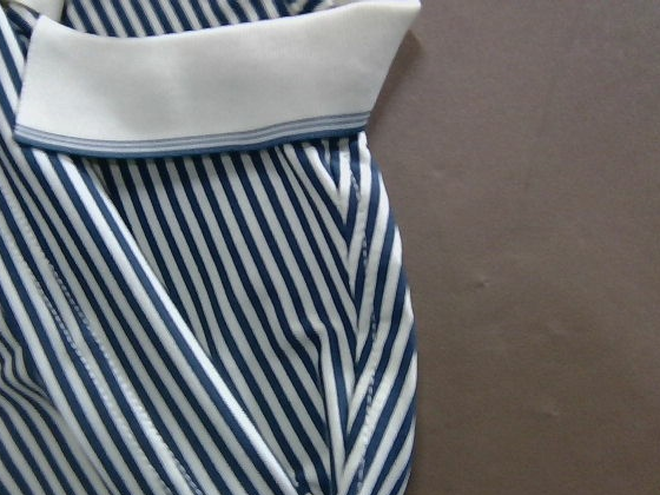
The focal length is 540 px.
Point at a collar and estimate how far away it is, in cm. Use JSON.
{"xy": [264, 83], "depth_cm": 17.4}
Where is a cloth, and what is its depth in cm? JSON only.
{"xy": [167, 327], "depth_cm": 17.0}
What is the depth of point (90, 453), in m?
0.17
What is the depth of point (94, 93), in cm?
18.3
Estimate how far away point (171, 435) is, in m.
0.17
